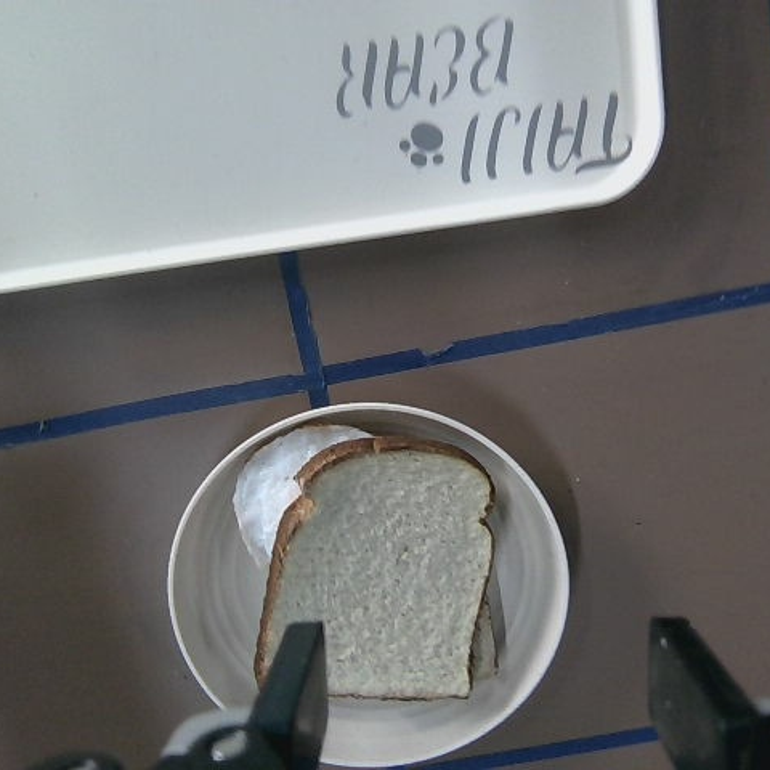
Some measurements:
Query: How far must I translate sideways so my jaws align with the bread at (385,544), in inches?
Result: Roughly 1.3 in to the left.
Query: Along the line the hand is pointing, how far ahead of the fingertips does the bread at (385,544) lie, in inches?
Result: Roughly 7.3 in.
Query: Gripper needs to go left or right to reach the plate at (214,581)?
Result: From what I can see, left.
Query: How far forward until the jaws are level with the plate at (214,581), in inches?
Result: Roughly 8.7 in.
